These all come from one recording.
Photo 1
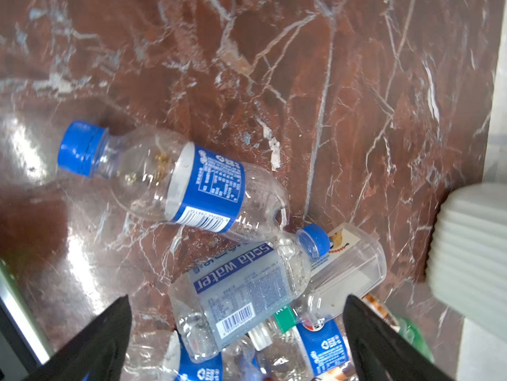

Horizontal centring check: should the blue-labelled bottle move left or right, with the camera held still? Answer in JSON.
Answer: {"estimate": "right"}
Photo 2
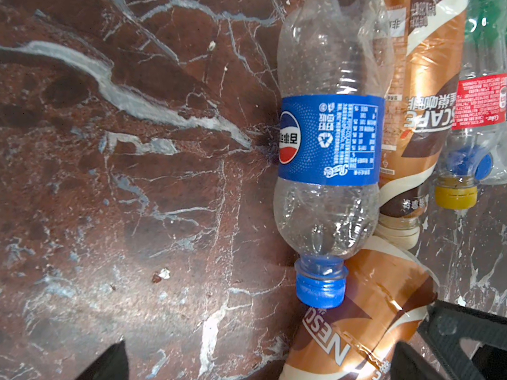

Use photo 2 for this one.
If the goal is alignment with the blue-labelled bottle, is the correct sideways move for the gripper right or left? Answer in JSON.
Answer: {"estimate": "right"}
